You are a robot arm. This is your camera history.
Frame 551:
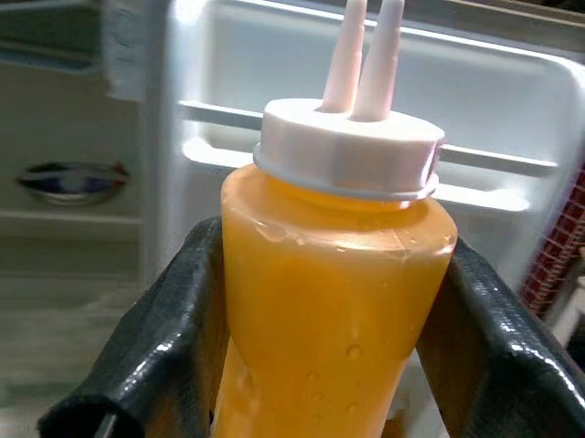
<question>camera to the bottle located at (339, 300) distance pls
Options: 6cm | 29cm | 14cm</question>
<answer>6cm</answer>
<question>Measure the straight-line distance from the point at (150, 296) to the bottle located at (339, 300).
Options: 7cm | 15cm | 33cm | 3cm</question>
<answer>3cm</answer>
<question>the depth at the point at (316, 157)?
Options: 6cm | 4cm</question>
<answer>6cm</answer>
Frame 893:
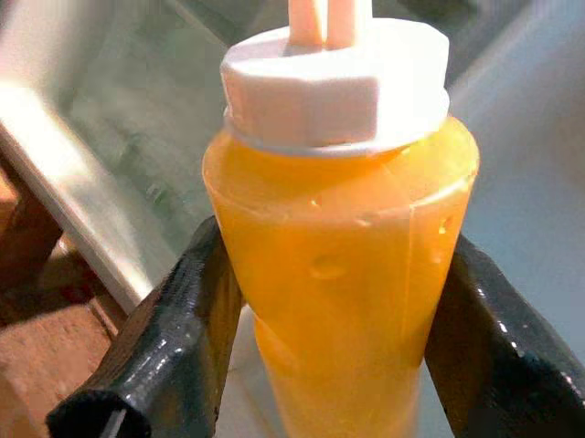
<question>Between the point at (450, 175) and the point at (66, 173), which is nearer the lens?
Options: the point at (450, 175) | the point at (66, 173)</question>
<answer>the point at (450, 175)</answer>
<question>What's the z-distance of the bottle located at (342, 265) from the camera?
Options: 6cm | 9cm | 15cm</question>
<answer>6cm</answer>
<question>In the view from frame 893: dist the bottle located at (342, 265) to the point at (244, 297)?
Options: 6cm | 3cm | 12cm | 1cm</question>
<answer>3cm</answer>
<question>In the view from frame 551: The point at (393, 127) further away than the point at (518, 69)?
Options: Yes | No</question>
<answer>No</answer>
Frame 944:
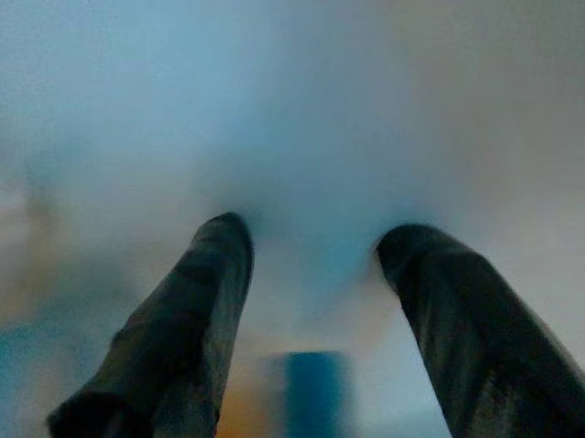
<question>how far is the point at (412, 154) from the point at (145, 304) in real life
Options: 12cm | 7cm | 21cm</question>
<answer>7cm</answer>
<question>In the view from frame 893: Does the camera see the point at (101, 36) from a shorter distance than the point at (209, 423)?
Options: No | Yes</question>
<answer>No</answer>
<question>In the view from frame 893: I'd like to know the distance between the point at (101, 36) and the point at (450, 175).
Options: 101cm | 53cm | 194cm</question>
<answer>53cm</answer>
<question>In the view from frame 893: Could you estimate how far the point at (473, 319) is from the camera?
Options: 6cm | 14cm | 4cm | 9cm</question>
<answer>6cm</answer>
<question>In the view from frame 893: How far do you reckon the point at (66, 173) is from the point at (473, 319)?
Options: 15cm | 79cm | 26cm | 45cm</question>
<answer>45cm</answer>
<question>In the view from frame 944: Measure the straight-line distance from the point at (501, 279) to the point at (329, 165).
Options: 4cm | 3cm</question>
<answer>4cm</answer>
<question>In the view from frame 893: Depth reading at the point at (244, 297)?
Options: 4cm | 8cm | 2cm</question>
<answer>8cm</answer>
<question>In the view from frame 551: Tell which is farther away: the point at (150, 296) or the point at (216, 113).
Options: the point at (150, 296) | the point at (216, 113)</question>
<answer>the point at (216, 113)</answer>
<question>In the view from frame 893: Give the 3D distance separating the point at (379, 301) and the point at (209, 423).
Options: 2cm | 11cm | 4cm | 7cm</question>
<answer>4cm</answer>
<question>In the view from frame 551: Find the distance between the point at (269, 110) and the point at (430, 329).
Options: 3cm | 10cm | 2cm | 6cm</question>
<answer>6cm</answer>
